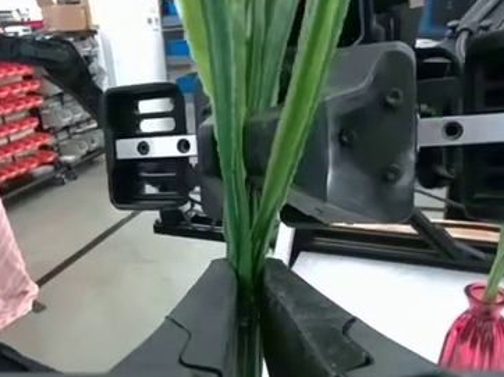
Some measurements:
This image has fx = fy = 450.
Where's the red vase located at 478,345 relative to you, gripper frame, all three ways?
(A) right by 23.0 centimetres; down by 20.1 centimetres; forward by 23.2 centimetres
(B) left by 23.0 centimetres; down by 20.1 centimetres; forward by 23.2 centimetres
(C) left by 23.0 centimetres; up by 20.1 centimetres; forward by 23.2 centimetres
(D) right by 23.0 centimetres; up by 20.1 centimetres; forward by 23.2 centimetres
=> A
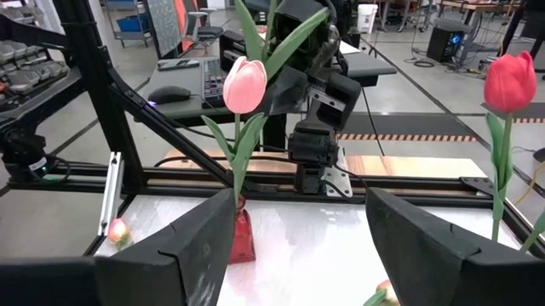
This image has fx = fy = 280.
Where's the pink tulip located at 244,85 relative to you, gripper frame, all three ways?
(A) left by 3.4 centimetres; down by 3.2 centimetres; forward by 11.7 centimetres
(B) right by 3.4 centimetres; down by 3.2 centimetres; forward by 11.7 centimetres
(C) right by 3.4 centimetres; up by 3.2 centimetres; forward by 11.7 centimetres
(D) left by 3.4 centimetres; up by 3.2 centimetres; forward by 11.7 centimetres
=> D
